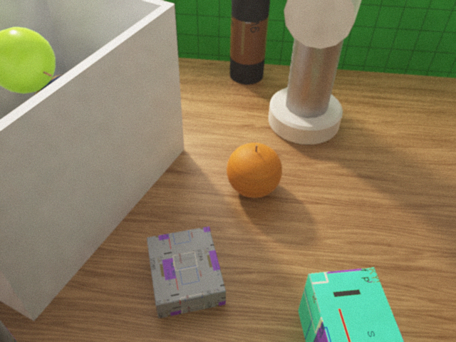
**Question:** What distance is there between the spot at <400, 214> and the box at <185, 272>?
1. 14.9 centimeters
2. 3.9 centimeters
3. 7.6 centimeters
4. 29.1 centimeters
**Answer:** 4.

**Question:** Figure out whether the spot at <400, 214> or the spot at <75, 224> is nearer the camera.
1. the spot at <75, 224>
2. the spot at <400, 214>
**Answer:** 1.

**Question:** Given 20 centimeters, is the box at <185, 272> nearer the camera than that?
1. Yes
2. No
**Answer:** 2.

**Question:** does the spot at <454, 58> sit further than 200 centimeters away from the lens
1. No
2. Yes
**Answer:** 1.

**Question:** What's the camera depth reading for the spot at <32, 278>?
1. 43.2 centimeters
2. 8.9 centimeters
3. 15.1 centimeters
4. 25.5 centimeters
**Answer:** 1.

